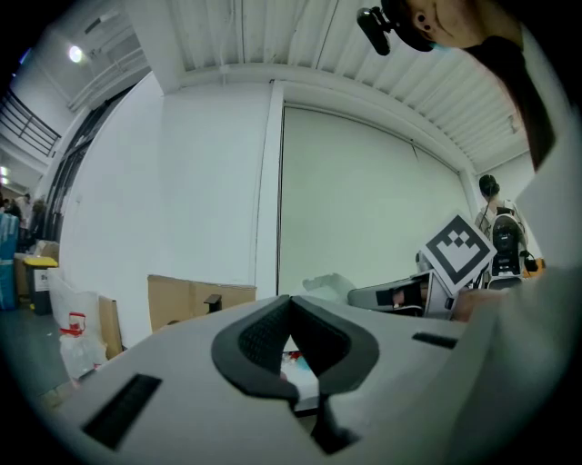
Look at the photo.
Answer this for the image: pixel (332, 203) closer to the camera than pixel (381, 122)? Yes
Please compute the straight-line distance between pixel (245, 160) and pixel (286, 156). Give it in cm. 40.2 centimetres
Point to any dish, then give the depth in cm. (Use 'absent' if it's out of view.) absent
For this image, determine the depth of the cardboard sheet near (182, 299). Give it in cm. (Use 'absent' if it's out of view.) 53.3 centimetres
